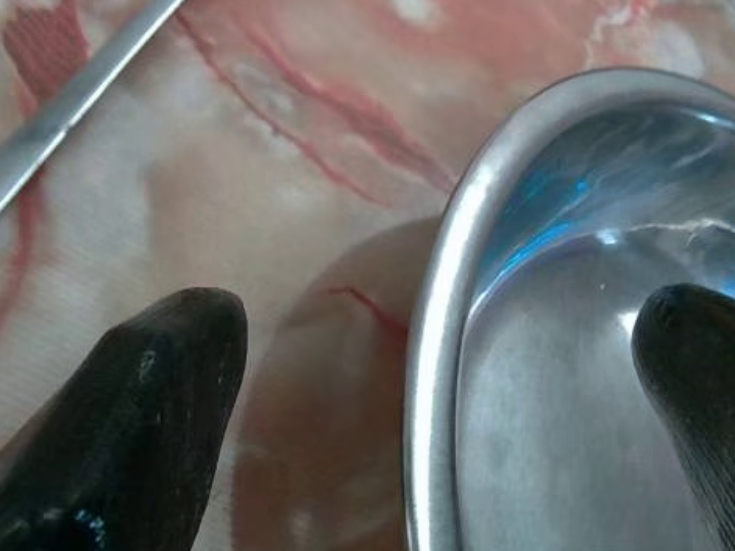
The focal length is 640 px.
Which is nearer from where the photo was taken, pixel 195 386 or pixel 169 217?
pixel 195 386

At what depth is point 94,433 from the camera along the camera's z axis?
62mm

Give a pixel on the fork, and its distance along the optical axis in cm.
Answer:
(92, 92), 12.3 cm

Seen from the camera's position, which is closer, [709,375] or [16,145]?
[709,375]

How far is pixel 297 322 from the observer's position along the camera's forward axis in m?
0.124

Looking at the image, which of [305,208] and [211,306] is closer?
[211,306]

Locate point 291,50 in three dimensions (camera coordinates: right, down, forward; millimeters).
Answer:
(-18, -52, 148)

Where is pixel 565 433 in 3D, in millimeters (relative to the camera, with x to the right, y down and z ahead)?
(44, 35, 139)

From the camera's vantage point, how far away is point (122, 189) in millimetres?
119

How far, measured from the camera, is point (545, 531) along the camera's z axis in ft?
0.422

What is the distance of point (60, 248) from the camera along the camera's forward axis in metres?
0.110

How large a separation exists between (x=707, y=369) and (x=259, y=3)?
12.2 centimetres

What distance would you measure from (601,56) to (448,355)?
16.2cm

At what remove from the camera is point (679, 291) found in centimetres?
9.6

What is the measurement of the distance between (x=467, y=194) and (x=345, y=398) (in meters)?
0.047

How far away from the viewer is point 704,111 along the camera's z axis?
0.448 ft

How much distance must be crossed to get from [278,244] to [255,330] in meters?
0.019

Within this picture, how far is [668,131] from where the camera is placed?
0.139m
